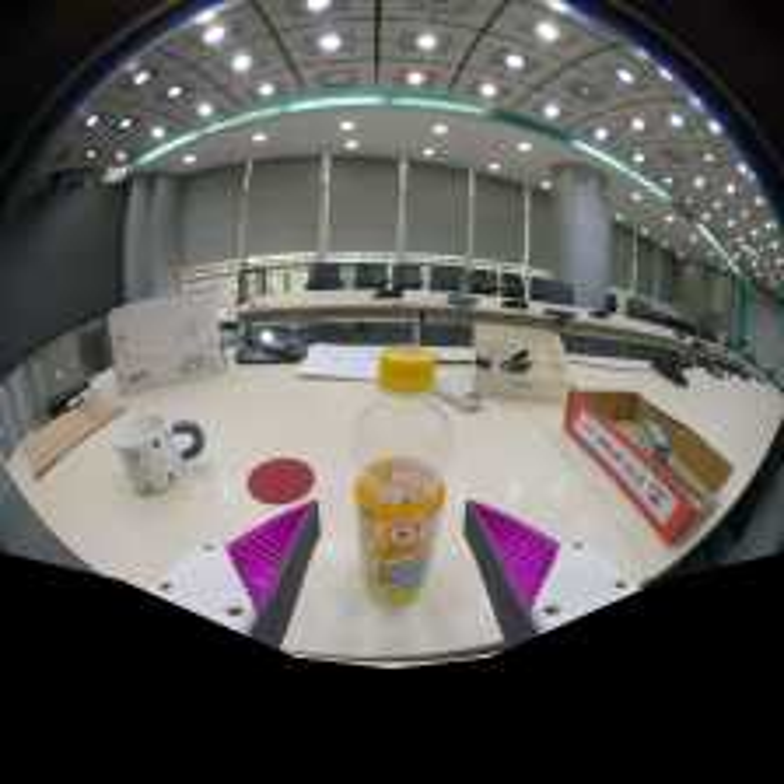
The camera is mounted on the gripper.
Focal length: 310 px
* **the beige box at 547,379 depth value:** 58.0 centimeters.
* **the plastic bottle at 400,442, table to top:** 20.9 centimeters.
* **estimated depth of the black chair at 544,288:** 309.9 centimeters.
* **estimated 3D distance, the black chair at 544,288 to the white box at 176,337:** 354.9 centimeters.
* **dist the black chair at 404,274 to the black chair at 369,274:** 64.7 centimeters.
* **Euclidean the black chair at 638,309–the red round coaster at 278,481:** 445.9 centimeters.
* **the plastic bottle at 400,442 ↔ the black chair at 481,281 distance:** 546.2 centimeters.
